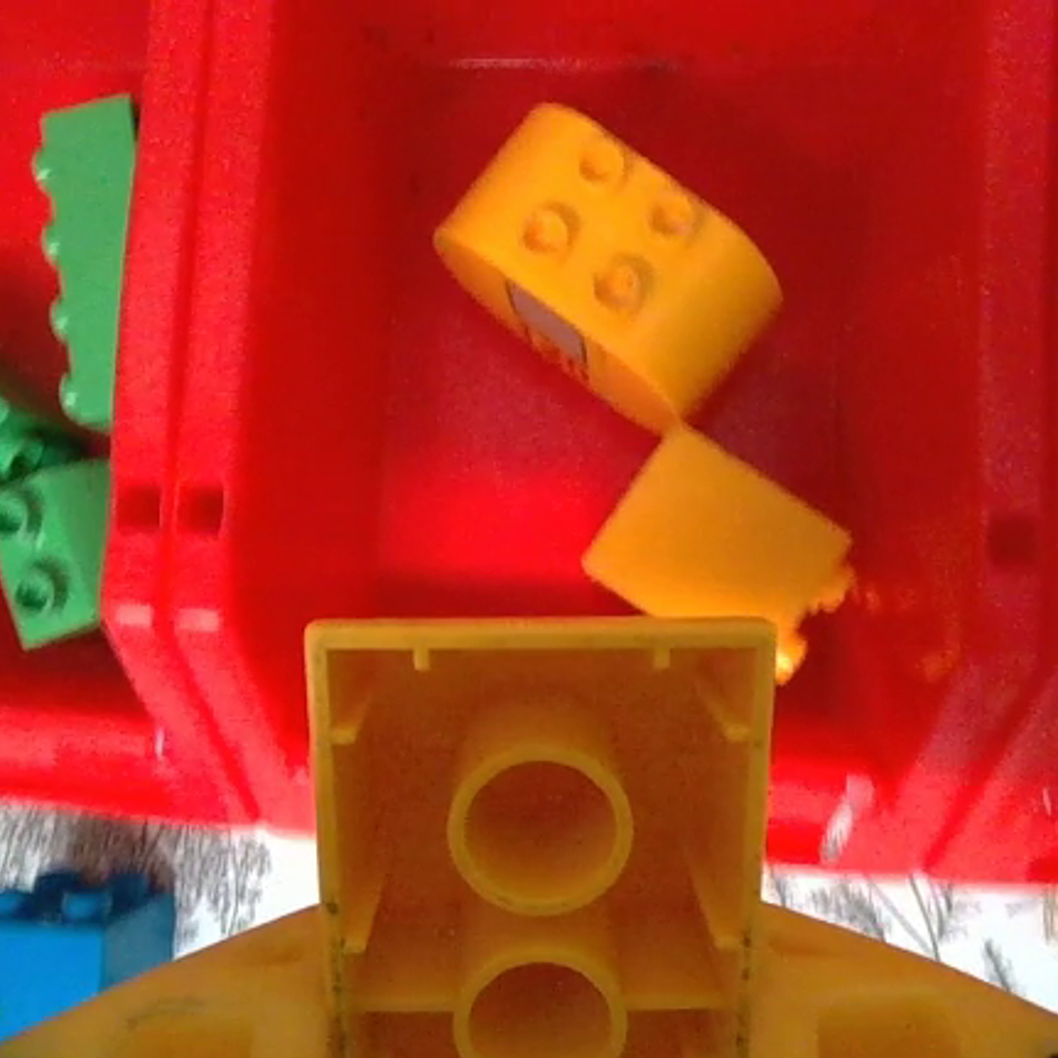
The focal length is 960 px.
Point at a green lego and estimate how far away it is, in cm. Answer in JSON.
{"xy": [84, 165], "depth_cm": 19.0}
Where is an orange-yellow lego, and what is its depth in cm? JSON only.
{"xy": [575, 239], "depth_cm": 17.1}
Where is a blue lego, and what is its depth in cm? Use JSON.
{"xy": [47, 946], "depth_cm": 18.5}
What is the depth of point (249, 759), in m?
0.163
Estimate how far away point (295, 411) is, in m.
0.157
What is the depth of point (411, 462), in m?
0.210
